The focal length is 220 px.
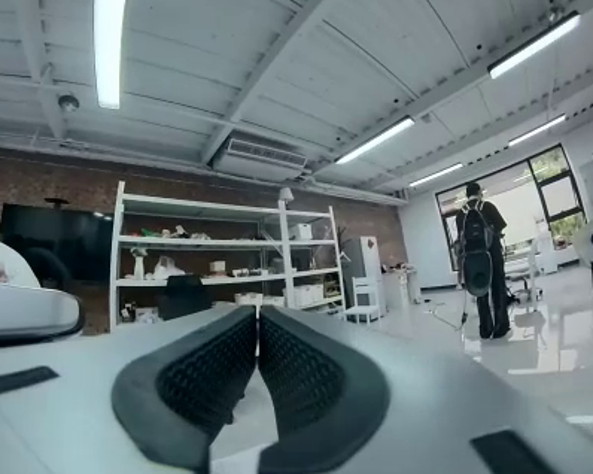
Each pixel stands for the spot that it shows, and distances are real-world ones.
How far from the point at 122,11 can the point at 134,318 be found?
2.754 m

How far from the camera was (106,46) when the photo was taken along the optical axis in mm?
832

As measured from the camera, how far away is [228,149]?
8.905 ft

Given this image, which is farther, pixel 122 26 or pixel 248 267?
pixel 248 267

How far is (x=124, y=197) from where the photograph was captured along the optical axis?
1894 mm

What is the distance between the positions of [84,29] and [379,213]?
6696 mm

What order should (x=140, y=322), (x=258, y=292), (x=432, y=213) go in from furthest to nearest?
(x=432, y=213) > (x=258, y=292) > (x=140, y=322)

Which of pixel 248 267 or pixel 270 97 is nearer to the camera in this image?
pixel 270 97

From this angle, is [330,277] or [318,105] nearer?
[318,105]

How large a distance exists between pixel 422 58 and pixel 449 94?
2.099ft

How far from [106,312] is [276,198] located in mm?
3113

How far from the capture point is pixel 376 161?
4.393 meters

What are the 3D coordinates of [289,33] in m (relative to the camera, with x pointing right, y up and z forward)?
(-0.002, 1.591, 1.334)

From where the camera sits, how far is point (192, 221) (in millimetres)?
2947

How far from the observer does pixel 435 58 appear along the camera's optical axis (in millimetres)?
1817

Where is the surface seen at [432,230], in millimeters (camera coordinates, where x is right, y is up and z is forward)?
(3808, 76, 5958)

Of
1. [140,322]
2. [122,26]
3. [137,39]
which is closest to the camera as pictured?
[122,26]

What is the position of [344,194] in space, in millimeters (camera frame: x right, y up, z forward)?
(1105, 933, 4999)

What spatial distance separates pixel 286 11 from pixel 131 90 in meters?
1.813

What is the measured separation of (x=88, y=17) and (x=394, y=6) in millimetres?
2580

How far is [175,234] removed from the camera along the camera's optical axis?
234.8 cm

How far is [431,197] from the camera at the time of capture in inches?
234.82

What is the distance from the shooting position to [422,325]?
3.371 meters
